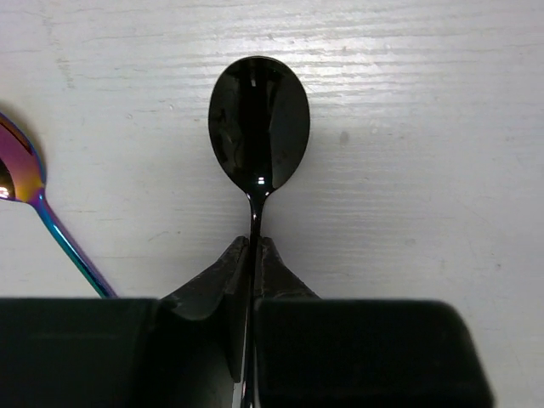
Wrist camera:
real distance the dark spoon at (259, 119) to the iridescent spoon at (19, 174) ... 0.11 m
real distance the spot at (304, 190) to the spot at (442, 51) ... 0.08 m
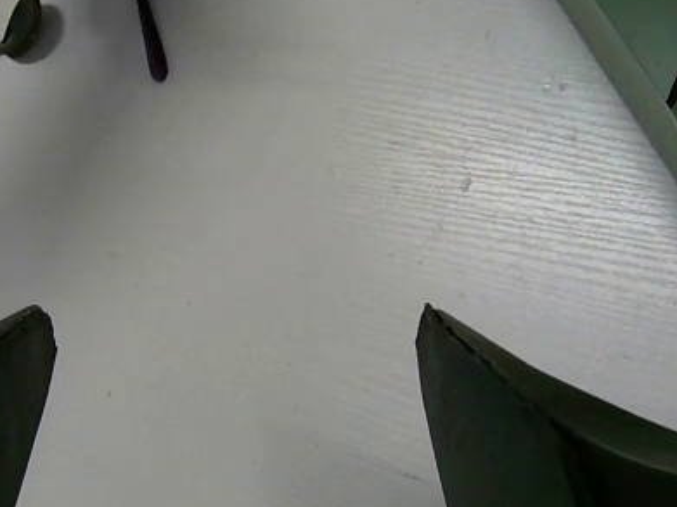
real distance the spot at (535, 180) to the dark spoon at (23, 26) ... 0.32 m
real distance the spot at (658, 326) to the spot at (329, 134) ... 0.16 m
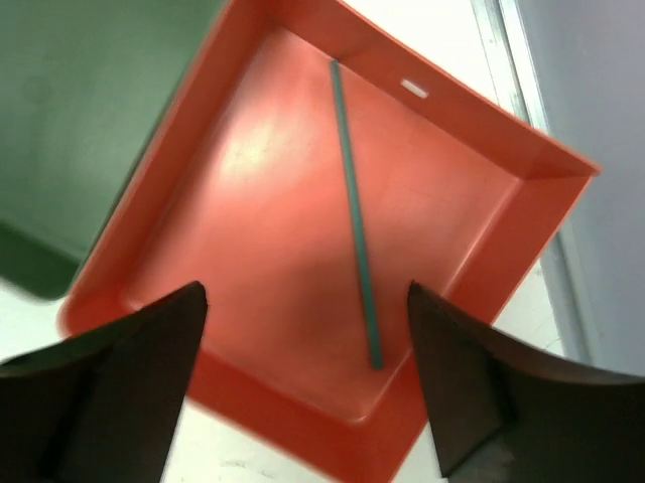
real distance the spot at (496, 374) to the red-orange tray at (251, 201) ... 0.19 m
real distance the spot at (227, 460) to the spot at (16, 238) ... 0.19 m
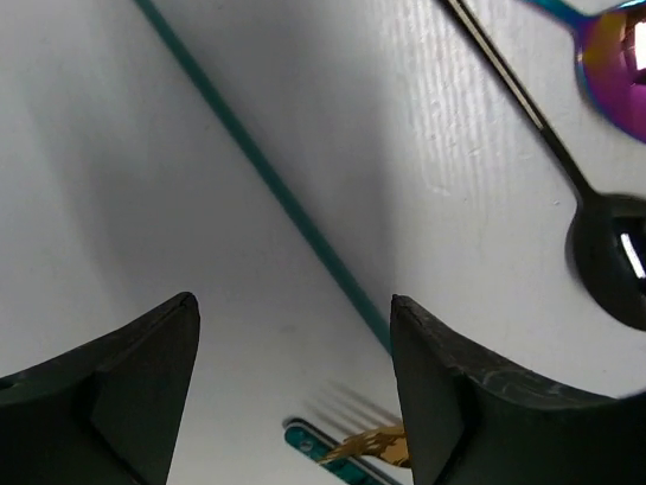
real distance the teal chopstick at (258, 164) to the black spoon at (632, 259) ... 0.13 m
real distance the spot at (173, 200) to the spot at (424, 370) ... 0.11 m
